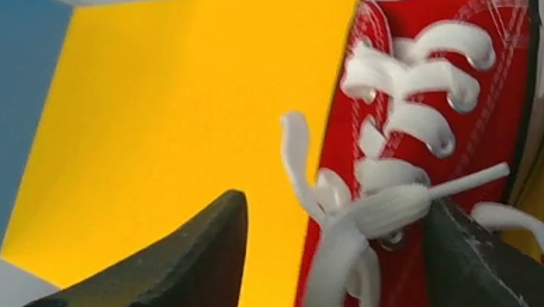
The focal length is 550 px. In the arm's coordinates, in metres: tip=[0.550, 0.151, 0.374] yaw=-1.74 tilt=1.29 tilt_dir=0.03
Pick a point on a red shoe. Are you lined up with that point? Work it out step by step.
Red shoe: at (449, 90)
Where the gripper would land if lowered straight down: (359, 207)
Offset right in the image ≈ 0.027 m
Offset up in the image ≈ 0.033 m
Image right, in the arm's axes = (cos(yaw), sin(yaw)) = (cos(-1.74), sin(-1.74)) = (-0.168, -0.986)
Image up, in the arm's axes = (-sin(yaw), cos(yaw)) = (0.986, -0.168)
Move = offset right × image right + offset up × image up = 0.027 × (-0.168, -0.986) + 0.033 × (0.986, -0.168) = (0.028, -0.032) m
Goal = tip + move = (0.550, 0.151) + (0.028, -0.032) = (0.578, 0.119) m
Length of the move = √(0.028² + (-0.032)²) = 0.043 m
Lined up (within 0.02 m)? 0.043 ≥ 0.02, so no
